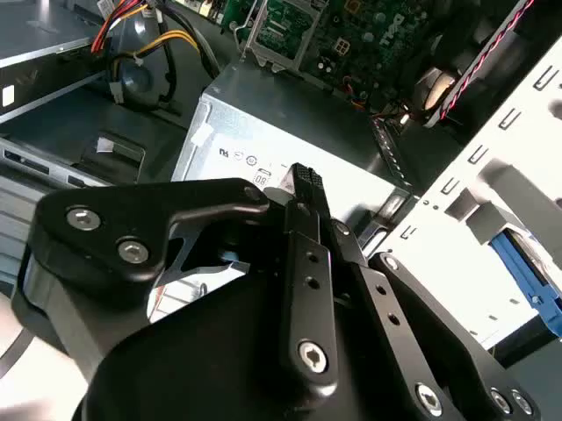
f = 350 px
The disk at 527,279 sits 0.320 m from the camera.
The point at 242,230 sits 0.110 m from the camera.
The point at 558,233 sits 0.282 m from the camera.
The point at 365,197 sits 0.220 m from the camera.
